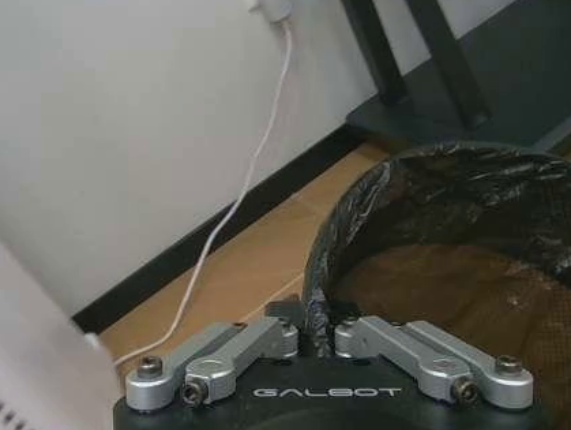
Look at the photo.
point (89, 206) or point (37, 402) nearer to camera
Point (37, 402)
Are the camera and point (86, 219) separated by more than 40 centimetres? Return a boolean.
True
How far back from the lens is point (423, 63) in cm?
Around 108.3 centimetres
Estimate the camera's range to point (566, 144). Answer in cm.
Around 71.4 centimetres
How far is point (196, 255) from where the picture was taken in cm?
Around 102.3 centimetres
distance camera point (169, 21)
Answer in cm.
Around 87.5 centimetres
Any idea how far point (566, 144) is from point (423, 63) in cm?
Around 43.8 centimetres
